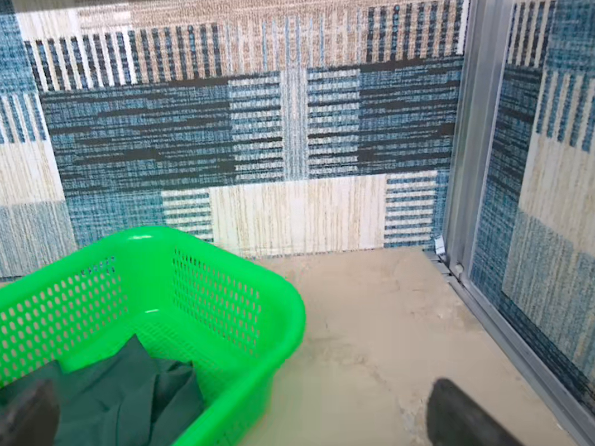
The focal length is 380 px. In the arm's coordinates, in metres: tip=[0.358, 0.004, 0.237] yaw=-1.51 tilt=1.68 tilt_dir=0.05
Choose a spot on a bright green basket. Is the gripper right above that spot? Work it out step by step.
Bright green basket: at (210, 311)
Where the gripper would land: below the picture
Gap right in the picture ≈ -0.047 m
Gap up in the picture ≈ 0.273 m
Picture right, in the arm's axes = (cos(yaw), sin(yaw)) = (cos(-1.51), sin(-1.51)) = (0.061, -0.998)
Picture up, in the arm's axes = (-sin(yaw), cos(yaw)) = (0.998, 0.061)
Move = gap right × picture right + gap up × picture up = -0.047 × (0.061, -0.998) + 0.273 × (0.998, 0.061) = (0.270, 0.064) m
New position = tip + move = (0.358, 0.004) + (0.270, 0.064) = (0.628, 0.068) m
Distance to move = √(0.270² + 0.064²) = 0.277 m
Lined up (within 0.02 m)? 0.277 ≥ 0.02, so no
